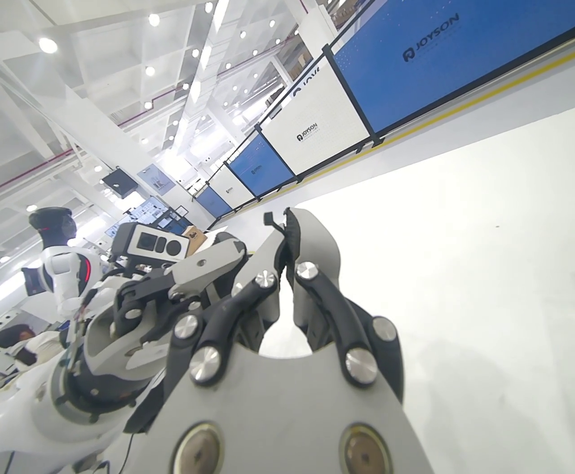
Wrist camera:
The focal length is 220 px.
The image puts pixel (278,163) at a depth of 10.1 ft.
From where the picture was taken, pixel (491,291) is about 0.7 ft away.
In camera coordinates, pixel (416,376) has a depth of 0.6 ft.
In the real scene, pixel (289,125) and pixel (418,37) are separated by 4.8 ft, point to point.
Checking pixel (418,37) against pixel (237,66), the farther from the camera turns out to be pixel (237,66).
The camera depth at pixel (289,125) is 8.6 ft.
